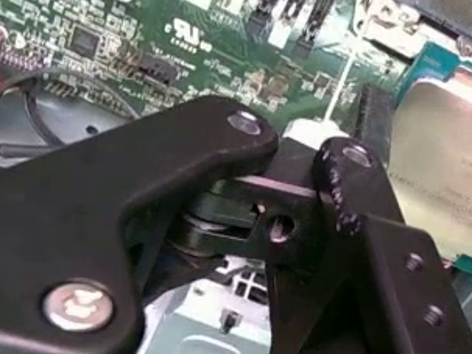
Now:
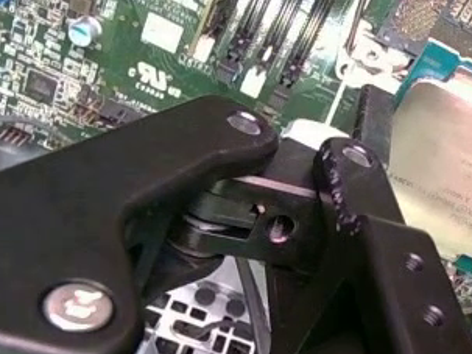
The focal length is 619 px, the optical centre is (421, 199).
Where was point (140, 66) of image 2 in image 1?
[176, 22]
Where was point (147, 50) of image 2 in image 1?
[182, 7]
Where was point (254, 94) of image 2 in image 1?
[280, 45]
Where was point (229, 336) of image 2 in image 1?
[250, 282]
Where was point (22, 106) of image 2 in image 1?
[67, 60]
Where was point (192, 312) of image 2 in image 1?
hidden
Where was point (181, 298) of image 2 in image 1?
hidden
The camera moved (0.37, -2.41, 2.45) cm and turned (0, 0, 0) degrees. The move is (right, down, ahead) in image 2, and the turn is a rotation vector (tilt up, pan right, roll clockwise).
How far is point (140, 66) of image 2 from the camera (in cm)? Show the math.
Same point in image 1: (176, 22)
Lens distortion: small
With the camera's turn undone = (176, 22) rotated by (0, 0, 0) degrees = (176, 22)
Shift in y = 22 - 66 = -44 px
Pixels from centre = 22 - 199 = -177 px
Depth = (focal length · move down - pixels from centre · move ahead) / shift = (619 · (-2.41) - (-177) · 2.45) / (-44) = (-1491.79 - (-433.65)) / (-44) = -1058.14 / (-44) = 24.0 cm
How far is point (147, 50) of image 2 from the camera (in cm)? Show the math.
Same point in image 1: (182, 7)
Lens distortion: small
With the camera's turn undone = (182, 7) rotated by (0, 0, 0) degrees = (182, 7)
Shift in y = 7 - 50 = -43 px
Pixels from centre = 7 - 199 = -192 px
Depth = (focal length · move down - pixels from centre · move ahead) / shift = (619 · (-2.41) - (-192) · 2.45) / (-43) = (-1491.79 - (-470.4)) / (-43) = -1021.39 / (-43) = 23.8 cm
